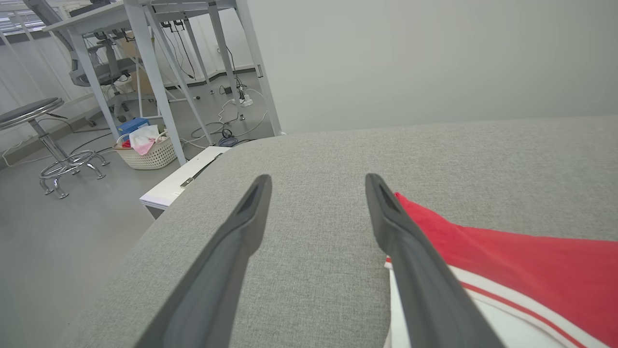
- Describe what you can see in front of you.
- A red and white piece of fabric lies on a grey textured surface, close to your two dark gripper fingers. A plain pale panel stands behind the surface. To the left, on a grey floor, there are a round stool, an office chair, a light basket holding some items, and white table legs with cables nearby.
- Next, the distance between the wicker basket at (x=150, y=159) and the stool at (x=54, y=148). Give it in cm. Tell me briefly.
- About 67.5 cm apart.
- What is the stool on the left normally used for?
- Sitting on
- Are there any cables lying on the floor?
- Yes, there are
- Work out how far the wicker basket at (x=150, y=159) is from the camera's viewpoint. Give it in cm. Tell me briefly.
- Close to 124.9 cm.
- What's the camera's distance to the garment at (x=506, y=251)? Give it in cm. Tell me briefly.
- That's 18.4 cm.
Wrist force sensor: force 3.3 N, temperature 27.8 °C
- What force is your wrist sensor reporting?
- My wrist sensor is reporting a force of 3.3 N.
